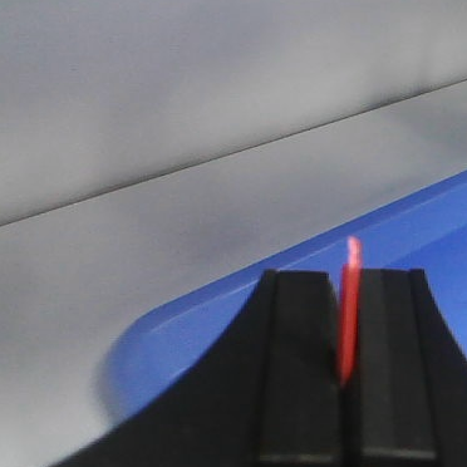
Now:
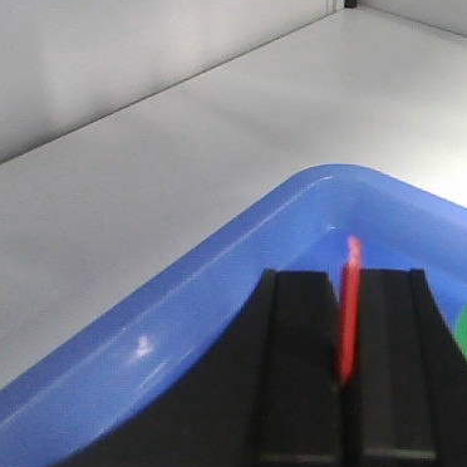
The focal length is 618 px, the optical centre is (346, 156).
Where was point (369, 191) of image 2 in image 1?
out of view
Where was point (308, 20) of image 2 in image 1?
out of view
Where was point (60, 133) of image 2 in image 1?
[315, 121]
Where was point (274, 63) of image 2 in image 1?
out of view
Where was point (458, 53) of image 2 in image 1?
out of view
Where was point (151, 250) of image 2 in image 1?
[372, 201]
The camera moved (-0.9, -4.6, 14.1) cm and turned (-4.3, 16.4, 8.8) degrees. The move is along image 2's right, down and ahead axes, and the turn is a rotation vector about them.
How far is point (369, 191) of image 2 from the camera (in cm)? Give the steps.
Match in image 1: out of view, so can't triangulate
Depth by eye: about 34.5 cm
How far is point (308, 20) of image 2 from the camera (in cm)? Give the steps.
Match in image 1: out of view, so can't triangulate
Depth by eye: about 62.5 cm
